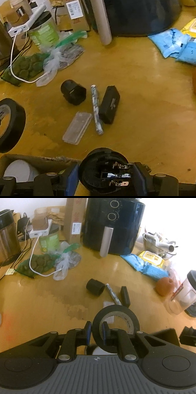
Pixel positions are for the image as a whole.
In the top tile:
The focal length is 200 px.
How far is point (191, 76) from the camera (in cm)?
36.9
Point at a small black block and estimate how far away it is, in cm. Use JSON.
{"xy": [110, 104], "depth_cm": 35.2}
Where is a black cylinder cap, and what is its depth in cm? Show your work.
Pixel: (73, 92)
Opposite edges: (60, 85), (84, 99)
Span in pixels = √((84 − 60)² + (99 − 85)²) = 28 px
Actual span ≈ 5.9 cm
Depth = focal length × actual span / span in pixels = 200 × 5.9 / 28 = 42.1 cm
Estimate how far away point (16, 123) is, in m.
0.218
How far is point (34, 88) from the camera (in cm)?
51.3
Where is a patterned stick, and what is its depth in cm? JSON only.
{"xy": [96, 110], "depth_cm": 37.0}
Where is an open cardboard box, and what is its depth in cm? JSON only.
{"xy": [39, 162], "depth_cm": 27.2}
